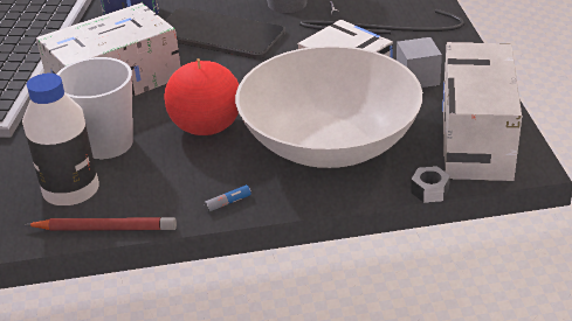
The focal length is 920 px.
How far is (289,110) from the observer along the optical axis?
972 millimetres

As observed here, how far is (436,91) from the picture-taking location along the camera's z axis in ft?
3.305

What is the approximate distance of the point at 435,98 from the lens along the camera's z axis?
997 millimetres

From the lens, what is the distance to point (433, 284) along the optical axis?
186.1 centimetres

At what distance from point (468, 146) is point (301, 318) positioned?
1015 millimetres

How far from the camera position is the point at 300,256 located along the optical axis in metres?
1.950

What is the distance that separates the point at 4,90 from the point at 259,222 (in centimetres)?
35.2

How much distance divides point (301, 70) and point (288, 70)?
0.048ft

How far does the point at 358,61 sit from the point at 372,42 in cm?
7.5

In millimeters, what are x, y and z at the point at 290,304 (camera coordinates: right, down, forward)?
(10, 286, 1842)

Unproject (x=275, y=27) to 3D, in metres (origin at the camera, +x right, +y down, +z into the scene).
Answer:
(-0.012, -0.161, 1.119)

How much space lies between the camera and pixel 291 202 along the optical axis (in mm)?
870

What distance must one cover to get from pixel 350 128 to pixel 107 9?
14.60 inches

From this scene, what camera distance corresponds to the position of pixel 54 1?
117.6 cm

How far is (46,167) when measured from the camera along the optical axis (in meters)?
0.858

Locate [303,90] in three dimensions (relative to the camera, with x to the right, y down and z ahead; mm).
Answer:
(19, -75, 984)

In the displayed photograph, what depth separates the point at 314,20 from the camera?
3.728 feet

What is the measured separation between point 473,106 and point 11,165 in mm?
457
